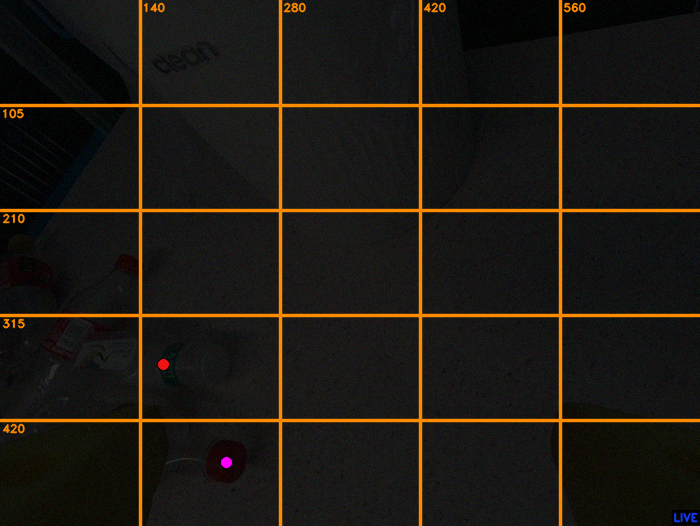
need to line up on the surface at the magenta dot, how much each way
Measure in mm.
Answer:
left by 96 millimetres / down by 199 millimetres
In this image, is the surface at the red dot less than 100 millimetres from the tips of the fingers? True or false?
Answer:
false
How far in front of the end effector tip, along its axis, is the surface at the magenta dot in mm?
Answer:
about 153 millimetres
